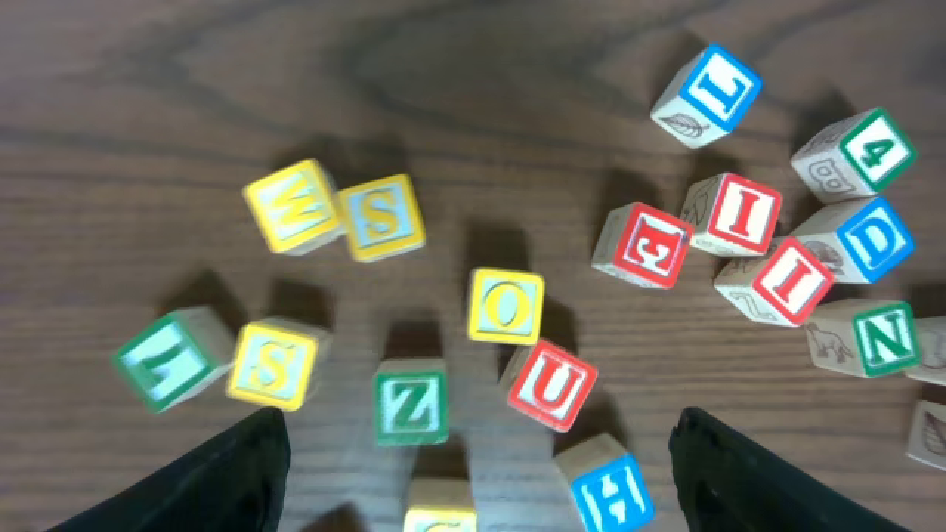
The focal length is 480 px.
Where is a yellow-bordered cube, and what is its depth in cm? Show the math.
Pixel: (379, 201)
Endpoints: (371, 183), (391, 255)
Apparent size = √((391 - 371)² + (255 - 183)²) = 75 px
Actual size ≈ 3.1 cm
Depth = focal length × actual size / apparent size = 480 × 3.1 / 75 = 19.8 cm
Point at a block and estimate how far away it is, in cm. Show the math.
Pixel: (169, 362)
Endpoints: (152, 324), (203, 389)
Apparent size = √((203 - 152)² + (389 - 324)²) = 83 px
Actual size ≈ 3.3 cm
Depth = focal length × actual size / apparent size = 480 × 3.3 / 83 = 19.1 cm
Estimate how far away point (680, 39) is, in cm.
24.3
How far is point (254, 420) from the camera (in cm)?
8.6
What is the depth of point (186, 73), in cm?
22.1
